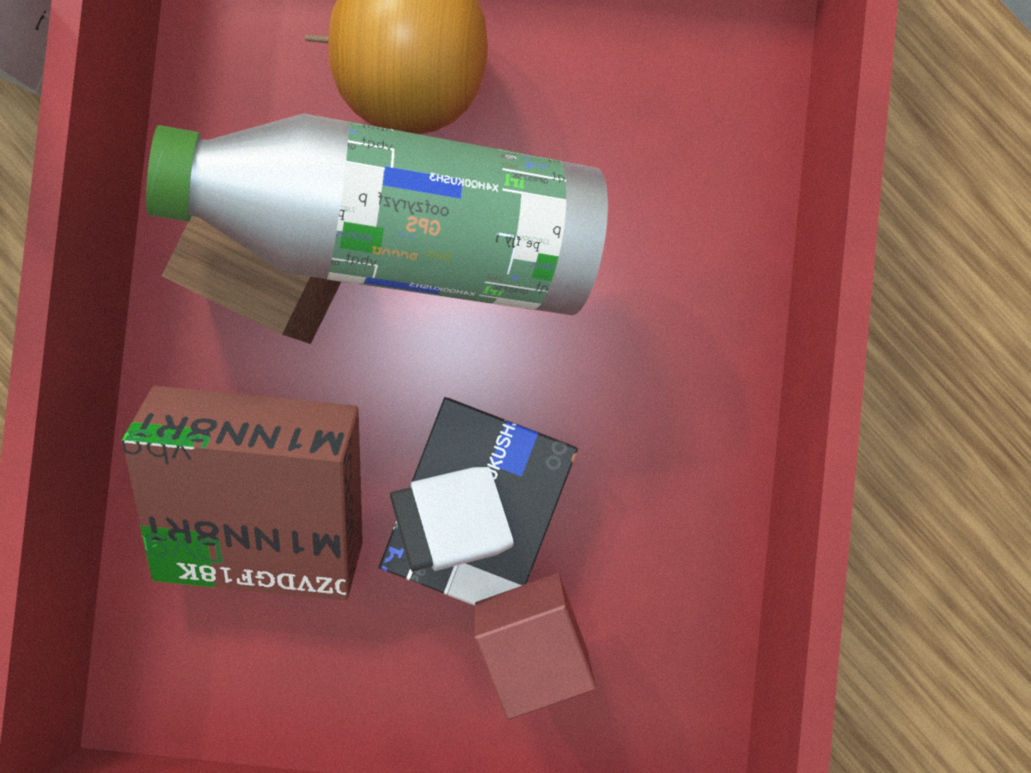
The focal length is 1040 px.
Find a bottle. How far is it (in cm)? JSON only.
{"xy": [392, 209], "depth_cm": 33.9}
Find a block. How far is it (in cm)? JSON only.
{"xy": [533, 647], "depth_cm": 37.1}
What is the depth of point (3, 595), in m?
0.37
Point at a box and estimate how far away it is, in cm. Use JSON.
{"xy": [247, 491], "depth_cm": 37.8}
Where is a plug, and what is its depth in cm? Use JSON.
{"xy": [451, 520], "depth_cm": 38.8}
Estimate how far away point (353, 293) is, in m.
0.44
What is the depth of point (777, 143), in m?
0.44
